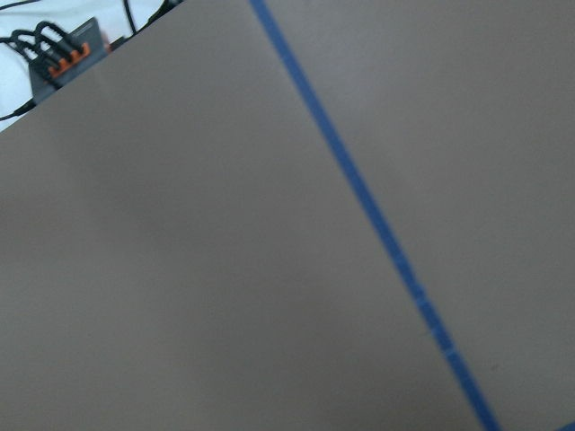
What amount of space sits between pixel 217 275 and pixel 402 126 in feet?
0.577

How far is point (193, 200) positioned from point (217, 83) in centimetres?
9.3

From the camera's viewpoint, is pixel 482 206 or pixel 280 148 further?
pixel 280 148

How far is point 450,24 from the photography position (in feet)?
0.973

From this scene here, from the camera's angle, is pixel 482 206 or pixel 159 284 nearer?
pixel 482 206

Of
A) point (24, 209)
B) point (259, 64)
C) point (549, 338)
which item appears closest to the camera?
point (549, 338)

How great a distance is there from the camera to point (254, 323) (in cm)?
31.0

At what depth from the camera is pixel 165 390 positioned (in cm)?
31.8

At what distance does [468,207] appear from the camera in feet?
0.946

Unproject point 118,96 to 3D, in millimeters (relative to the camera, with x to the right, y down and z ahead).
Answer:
(-139, -96, 338)

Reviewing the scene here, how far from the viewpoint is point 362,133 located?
0.303 m

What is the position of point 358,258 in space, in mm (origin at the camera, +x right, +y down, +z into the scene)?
(51, 32, 299)

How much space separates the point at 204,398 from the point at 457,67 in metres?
0.305

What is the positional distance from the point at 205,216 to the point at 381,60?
0.576ft

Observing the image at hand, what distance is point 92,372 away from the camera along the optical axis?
0.329 m

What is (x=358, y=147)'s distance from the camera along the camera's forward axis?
30.3cm

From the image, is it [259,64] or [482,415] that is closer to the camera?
[482,415]

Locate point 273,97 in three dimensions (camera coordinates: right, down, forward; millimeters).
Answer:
(-11, -89, 316)

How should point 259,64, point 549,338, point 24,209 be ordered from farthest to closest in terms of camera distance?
point 24,209 → point 259,64 → point 549,338

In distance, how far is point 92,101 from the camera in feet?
1.122

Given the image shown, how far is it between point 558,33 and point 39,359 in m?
0.462

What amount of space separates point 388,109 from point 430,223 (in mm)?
87

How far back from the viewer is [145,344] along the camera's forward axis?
32.3cm
